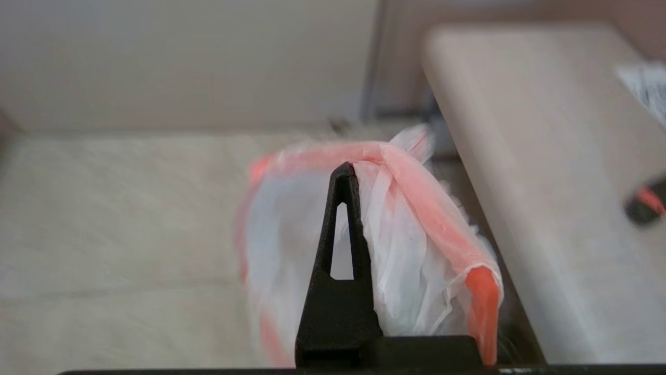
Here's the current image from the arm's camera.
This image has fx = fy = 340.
Relative to the camera, the spot at (20, 99) is deeper than the spot at (623, 357) by four hundred seventy millimetres.
